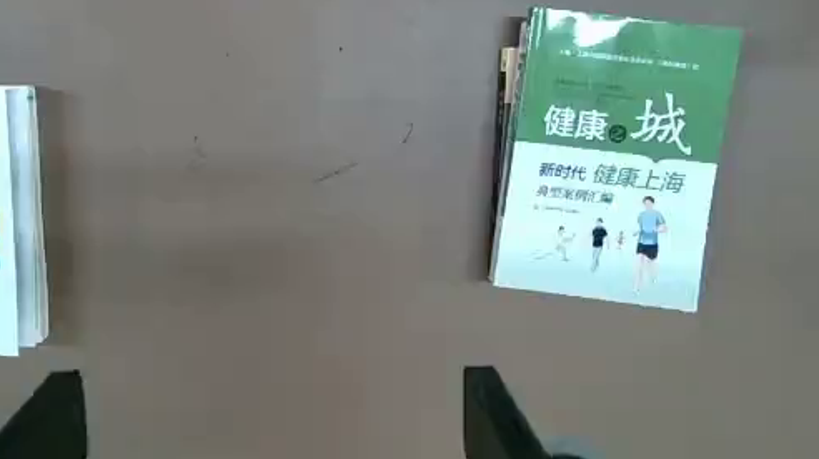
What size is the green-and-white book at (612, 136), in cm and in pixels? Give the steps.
Actual size ≈ 24.0 cm
Opposite edges: (590, 297), (629, 17)
Size in the image = √((629 − 590)² + (297 − 17)²) = 283 px
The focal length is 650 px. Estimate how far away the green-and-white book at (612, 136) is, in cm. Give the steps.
Depth = focal length × actual size / size in the image = 650 × 24.0 / 283 = 55.1 cm
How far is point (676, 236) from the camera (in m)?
0.545
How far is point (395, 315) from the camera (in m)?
0.599
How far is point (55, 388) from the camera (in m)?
0.127
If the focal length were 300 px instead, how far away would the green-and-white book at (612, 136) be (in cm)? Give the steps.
Depth = focal length × actual size / size in the image = 300 × 24.0 / 283 = 25.4 cm
